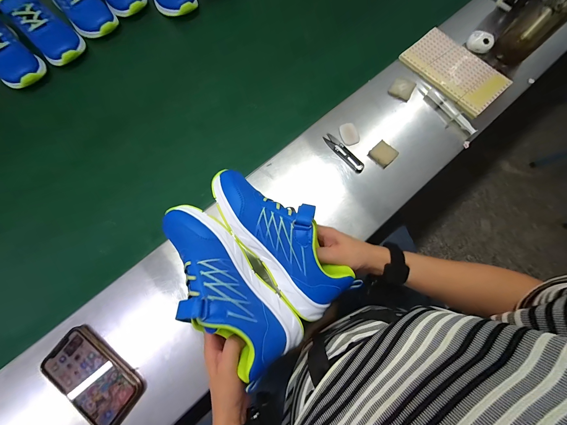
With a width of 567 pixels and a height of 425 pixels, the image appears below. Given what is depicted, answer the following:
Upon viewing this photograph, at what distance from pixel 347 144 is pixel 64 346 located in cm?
60.3

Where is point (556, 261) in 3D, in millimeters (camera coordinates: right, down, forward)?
(1420, 253, 1307)

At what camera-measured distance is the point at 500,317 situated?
256mm

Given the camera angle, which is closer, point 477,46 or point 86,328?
point 86,328

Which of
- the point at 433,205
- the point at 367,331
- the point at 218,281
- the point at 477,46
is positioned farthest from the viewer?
the point at 433,205

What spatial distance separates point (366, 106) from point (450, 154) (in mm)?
198

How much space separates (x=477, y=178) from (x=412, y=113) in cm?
92.9

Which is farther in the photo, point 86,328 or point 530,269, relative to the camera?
point 530,269

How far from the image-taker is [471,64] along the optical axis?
1.796 feet

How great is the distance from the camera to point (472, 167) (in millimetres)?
1165

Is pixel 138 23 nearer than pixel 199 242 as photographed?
No

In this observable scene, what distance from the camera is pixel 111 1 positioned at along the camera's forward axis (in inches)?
24.24

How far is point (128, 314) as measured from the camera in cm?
41.8

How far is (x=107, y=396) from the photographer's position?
0.38 m

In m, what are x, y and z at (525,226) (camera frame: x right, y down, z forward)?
(1.192, 0.071, 1.240)

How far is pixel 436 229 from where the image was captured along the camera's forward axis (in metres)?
1.19

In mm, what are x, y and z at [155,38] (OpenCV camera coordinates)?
(-323, -437, 633)

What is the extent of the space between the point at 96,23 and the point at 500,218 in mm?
1696

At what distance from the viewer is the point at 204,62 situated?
0.60 metres

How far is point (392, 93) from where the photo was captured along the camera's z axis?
1.780 feet

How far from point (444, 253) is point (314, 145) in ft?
3.40

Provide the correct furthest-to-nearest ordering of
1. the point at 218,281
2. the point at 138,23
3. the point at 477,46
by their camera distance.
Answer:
the point at 138,23 > the point at 477,46 > the point at 218,281

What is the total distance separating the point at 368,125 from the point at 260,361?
1.544 feet
